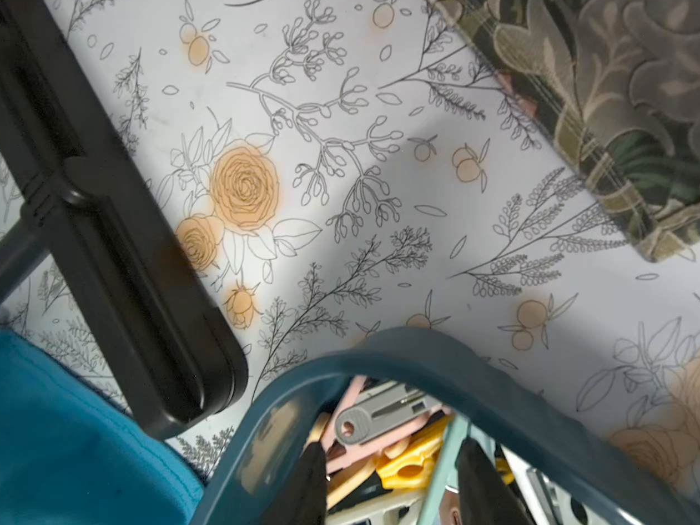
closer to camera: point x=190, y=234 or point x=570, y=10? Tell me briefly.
That's point x=570, y=10.

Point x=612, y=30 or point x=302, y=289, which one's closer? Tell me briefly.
Point x=612, y=30.

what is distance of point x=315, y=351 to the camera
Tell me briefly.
184 millimeters or so.

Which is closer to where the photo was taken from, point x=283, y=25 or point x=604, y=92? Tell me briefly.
That's point x=604, y=92.

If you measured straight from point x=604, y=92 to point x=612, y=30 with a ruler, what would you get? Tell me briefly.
I get 21 millimeters.

